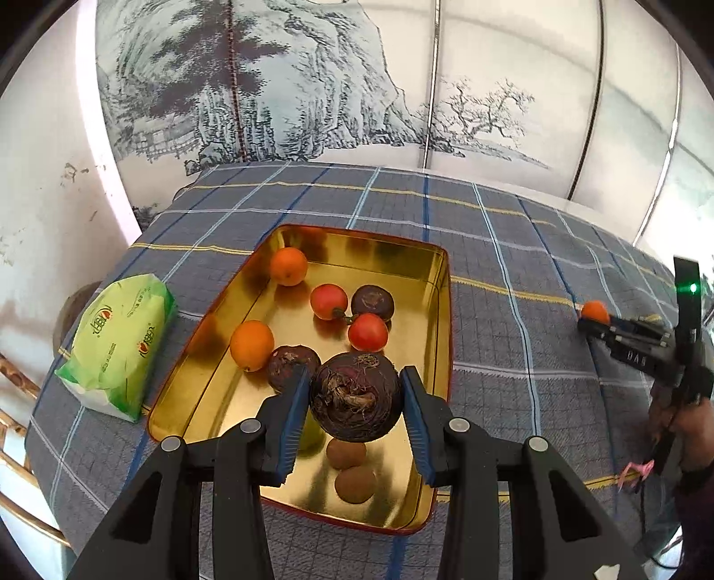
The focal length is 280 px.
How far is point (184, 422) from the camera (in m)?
0.16
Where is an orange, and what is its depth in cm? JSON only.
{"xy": [251, 341], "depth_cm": 19.4}
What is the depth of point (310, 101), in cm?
53.9
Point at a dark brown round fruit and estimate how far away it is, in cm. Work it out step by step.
Location: (286, 359)
Opposite edges: (267, 375), (316, 352)
Size in pixels = sqrt((316 - 267)^2 + (375 - 352)^2) = 54 px
True size ≈ 4.0 cm
Depth = focal length * true size / size in pixels = 280 * 4.0 / 54 = 20.7 cm
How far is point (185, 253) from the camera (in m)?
0.33
